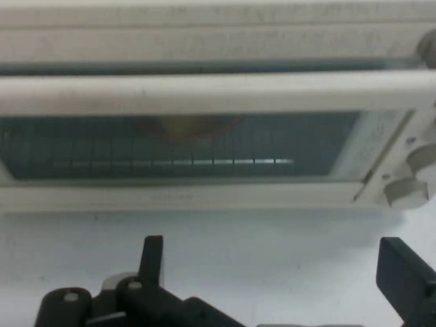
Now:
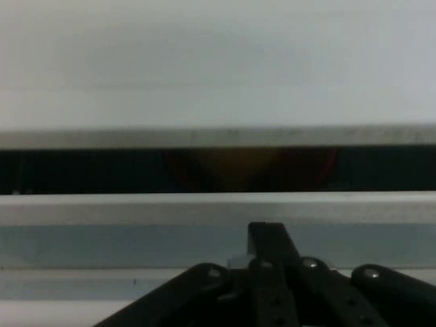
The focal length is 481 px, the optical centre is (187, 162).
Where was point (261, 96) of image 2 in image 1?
out of view
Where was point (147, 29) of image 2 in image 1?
out of view
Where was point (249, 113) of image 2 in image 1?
[155, 1]
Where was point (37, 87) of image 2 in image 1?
out of view
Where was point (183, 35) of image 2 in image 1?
out of view
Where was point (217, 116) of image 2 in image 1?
[134, 2]
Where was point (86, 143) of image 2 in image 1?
[50, 23]
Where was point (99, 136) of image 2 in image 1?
[58, 16]
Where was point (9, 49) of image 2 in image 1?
out of view
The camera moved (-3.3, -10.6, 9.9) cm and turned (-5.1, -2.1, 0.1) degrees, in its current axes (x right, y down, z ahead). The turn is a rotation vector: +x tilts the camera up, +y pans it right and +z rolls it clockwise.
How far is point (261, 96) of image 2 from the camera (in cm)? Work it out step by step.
Match in image 1: out of view, so can't triangulate
Depth by eye: about 19.2 cm
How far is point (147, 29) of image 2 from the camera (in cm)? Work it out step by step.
Match in image 1: out of view, so can't triangulate
Depth by eye: about 20.9 cm
